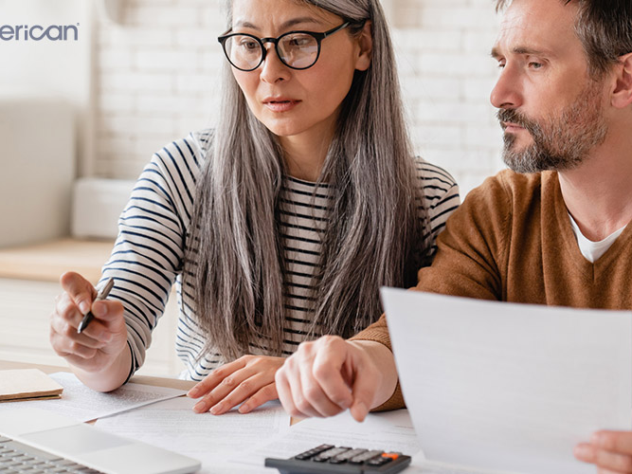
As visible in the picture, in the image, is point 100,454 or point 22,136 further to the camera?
point 22,136

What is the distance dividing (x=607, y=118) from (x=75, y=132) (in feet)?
7.73

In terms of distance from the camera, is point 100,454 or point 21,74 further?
point 21,74

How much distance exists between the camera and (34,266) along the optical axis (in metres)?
3.05

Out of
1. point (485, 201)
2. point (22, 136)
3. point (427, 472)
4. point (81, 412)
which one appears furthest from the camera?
point (22, 136)

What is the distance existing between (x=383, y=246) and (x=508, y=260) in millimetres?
234

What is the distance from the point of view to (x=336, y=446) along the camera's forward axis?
1.23 m

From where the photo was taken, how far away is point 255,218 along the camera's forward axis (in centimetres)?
182

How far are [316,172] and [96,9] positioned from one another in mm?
1824

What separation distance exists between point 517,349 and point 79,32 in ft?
9.31

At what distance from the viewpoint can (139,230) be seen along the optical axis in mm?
1772

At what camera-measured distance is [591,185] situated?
1.58 m

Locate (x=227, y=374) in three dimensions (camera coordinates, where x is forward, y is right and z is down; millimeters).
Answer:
(1495, -129, 202)

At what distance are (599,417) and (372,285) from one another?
849 mm

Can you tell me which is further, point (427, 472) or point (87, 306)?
point (87, 306)

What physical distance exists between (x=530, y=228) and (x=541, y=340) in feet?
2.48

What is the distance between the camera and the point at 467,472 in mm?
1157

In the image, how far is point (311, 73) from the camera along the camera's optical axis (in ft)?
5.68

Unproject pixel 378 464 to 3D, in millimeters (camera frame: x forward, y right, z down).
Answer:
(1150, 71, 258)

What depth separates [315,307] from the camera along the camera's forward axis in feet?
6.02

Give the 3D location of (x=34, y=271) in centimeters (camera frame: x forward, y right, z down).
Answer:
(305, -83, 10)

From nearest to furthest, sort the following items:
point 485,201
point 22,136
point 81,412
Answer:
point 81,412, point 485,201, point 22,136

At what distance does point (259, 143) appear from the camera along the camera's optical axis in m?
1.84
